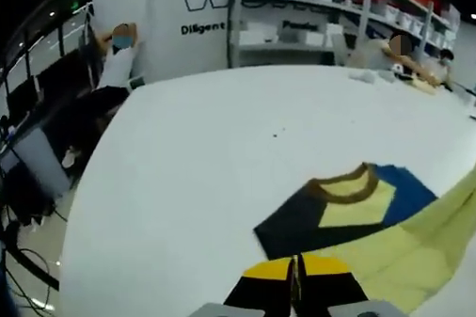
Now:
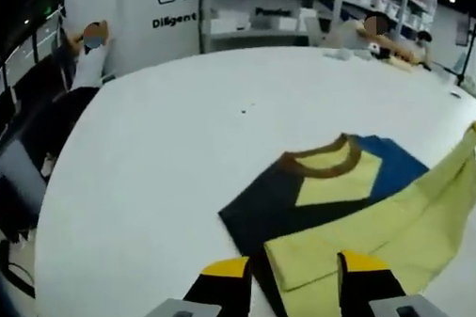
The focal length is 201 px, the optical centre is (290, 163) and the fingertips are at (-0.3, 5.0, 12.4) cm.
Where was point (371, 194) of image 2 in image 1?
[383, 219]
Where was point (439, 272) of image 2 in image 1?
[436, 292]
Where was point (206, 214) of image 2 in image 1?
[237, 231]
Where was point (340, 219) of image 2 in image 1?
[355, 240]
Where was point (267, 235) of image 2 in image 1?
[294, 251]
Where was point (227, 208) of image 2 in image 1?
[261, 225]
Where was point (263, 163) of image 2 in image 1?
[292, 187]
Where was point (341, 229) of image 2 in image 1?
[354, 249]
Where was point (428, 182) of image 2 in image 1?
[436, 209]
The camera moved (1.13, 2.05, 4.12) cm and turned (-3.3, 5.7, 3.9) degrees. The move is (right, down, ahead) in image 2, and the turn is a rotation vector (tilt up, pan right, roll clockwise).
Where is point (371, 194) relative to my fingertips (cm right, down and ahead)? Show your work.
Same point in image 1: (383, 219)
Lens distortion: too large to triangulate
Depth: about 25.0 cm
Right of the camera: about 10.7 cm
Down from the camera: about 4.1 cm
From the fingertips = (right, down, depth) - fingertips = (10.7, 4.1, 25.0) - (-0.3, 5.0, 12.4) = (11.0, -0.9, 12.6) cm
Would closing now pinch that exact spot? no
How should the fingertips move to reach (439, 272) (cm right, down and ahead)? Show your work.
Same point in image 1: (436, 292)
Lens distortion: too large to triangulate
Depth: about 16.8 cm
Right of the camera: about 18.4 cm
Down from the camera: about 13.4 cm
From the fingertips = (right, down, depth) - fingertips = (18.4, 13.4, 16.8) - (-0.3, 5.0, 12.4) = (18.7, 8.4, 4.4) cm
Would closing now pinch that exact spot? no
